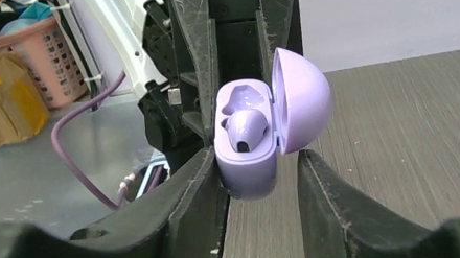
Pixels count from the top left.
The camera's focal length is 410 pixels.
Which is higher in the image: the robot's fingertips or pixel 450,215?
the robot's fingertips
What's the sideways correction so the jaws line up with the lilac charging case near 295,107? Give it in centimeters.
1.3 cm right
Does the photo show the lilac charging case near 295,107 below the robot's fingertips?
no
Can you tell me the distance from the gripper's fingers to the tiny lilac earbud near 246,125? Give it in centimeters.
1.7 cm
